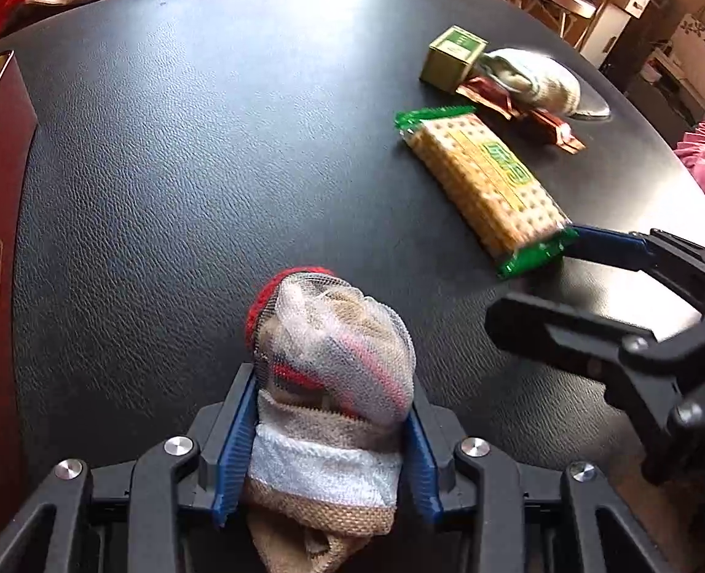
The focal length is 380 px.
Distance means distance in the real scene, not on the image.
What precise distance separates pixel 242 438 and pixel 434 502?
1.90 inches

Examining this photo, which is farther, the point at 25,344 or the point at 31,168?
the point at 31,168

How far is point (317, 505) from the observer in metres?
0.080

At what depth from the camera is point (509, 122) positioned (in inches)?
9.75

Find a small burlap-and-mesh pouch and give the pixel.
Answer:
(334,356)

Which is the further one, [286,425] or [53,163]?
[53,163]

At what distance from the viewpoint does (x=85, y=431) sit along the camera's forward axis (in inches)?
4.13

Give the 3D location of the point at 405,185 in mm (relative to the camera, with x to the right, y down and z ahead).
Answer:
(28, -52, 190)

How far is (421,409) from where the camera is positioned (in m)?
0.096

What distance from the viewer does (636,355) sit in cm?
7.5

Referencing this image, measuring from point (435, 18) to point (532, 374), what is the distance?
14.46 inches

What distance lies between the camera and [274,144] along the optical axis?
7.25 inches

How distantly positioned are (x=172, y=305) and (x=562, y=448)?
0.180 meters

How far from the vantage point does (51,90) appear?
174mm

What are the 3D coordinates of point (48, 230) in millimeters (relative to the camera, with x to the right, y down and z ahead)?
(-142, -25, 134)

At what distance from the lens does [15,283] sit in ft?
0.389

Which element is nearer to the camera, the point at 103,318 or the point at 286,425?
the point at 286,425

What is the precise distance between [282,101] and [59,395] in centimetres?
19.3
